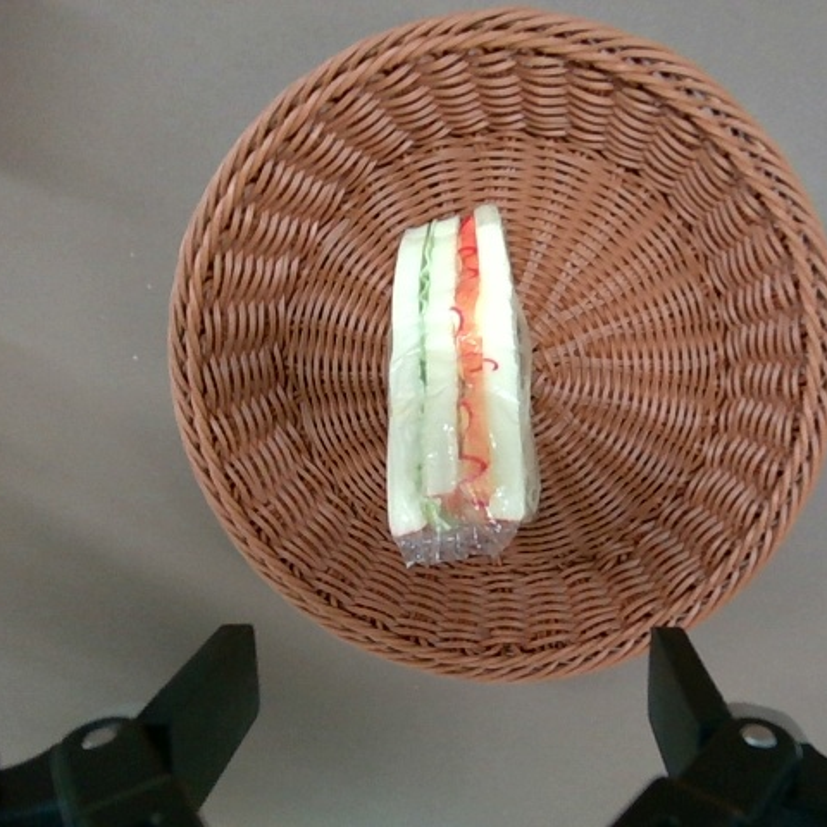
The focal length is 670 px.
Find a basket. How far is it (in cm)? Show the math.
Position in the image: (677, 283)
Opposite edges: (209, 502), (799, 188)
Size in pixels = sqrt((799 - 209)^2 + (502 - 188)^2) = 668 px
Physical size ≈ 29.0 cm
Depth = focal length * physical size / size in pixels = 670 * 29.0 / 668 = 29.1 cm
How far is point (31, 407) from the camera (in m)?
0.359
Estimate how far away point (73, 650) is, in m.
0.389
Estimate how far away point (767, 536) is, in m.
0.296
